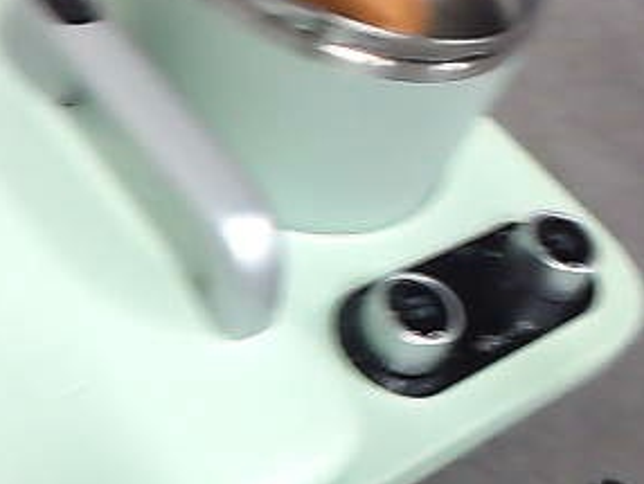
(1) Given the spot at pixel <575, 88> and the spot at pixel <381, 14>, return the one closer to the camera.
Solution: spot at pixel <381, 14>
(2) Find the distance between the spot at pixel <591, 424> and the camera. (in metres) A rough figure will do.
Solution: 0.46
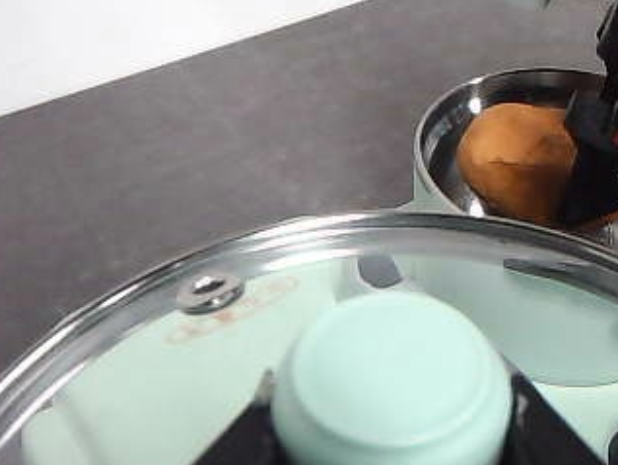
(3) Given the lid at <379, 413> and the spot at pixel <547, 318>, return the one closer to the camera.
Solution: lid at <379, 413>
(4) Find the distance between the spot at pixel <216, 460> and the camera. (in metres) A rough figure will do.
Solution: 0.10
